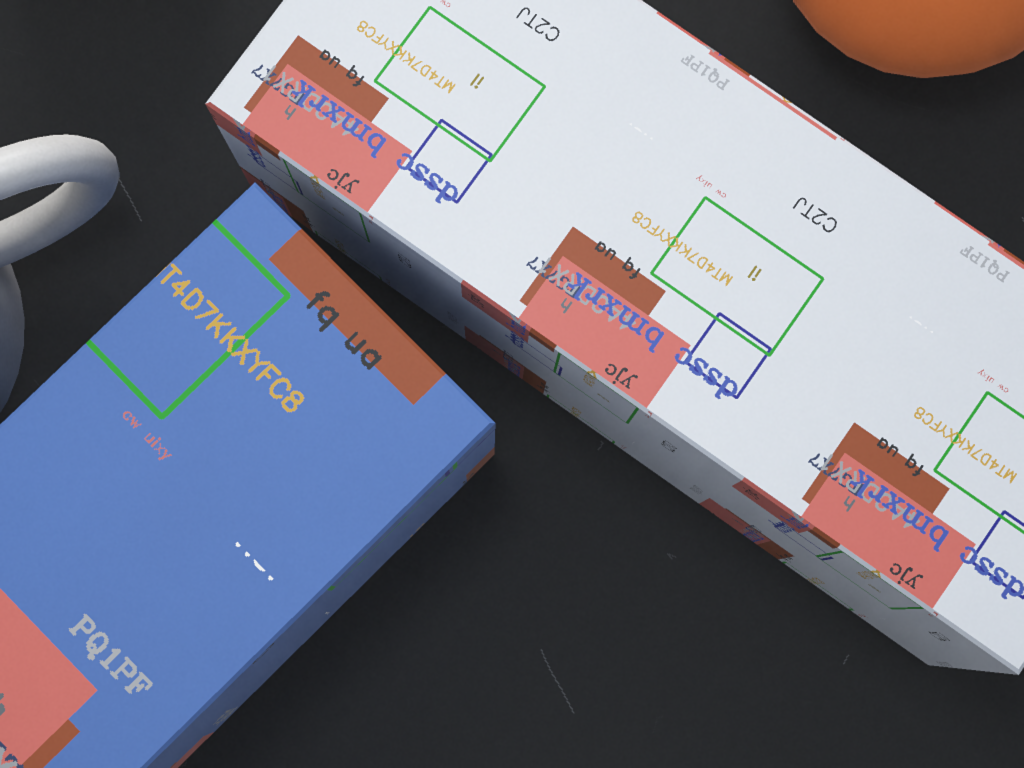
Q1. The surface at [914, 700] is how far from the camera? Roughly is fine. Don't use digits.
A1. Forty-two centimetres

Q2. The surface at [307, 621] is how far from the camera? Roughly is fine. Don't use digits.
A2. Thirty-eight centimetres

Q3. The surface at [267, 685] is how far from the camera? Roughly is fine. Don't use digits.
A3. Forty-two centimetres

Q4. The surface at [418, 20] is how far from the camera? Roughly is fine. Don't use digits.
A4. Thirty-seven centimetres

